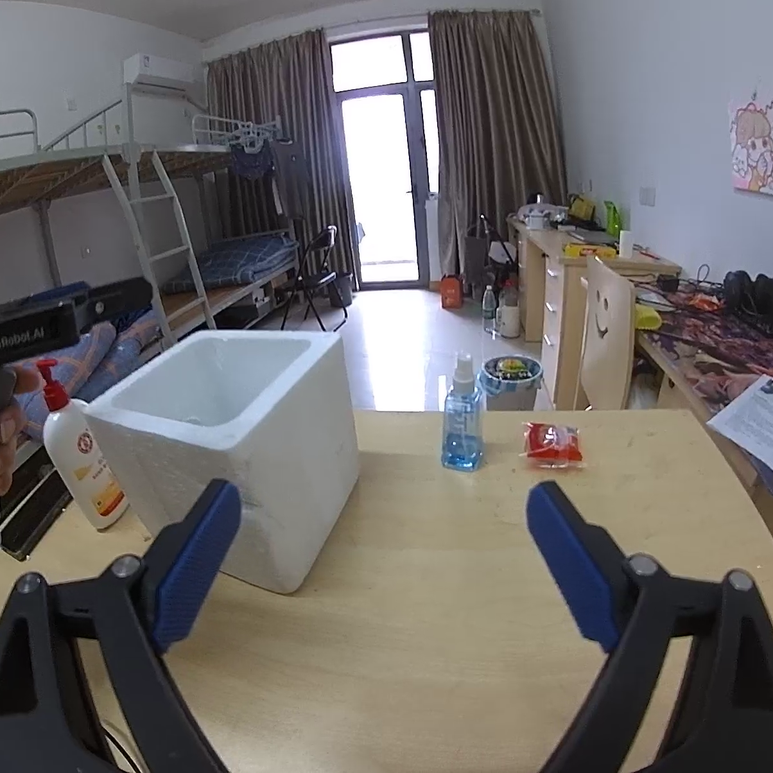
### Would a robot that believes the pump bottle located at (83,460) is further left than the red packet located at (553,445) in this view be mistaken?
no

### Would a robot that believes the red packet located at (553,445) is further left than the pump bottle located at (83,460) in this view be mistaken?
yes

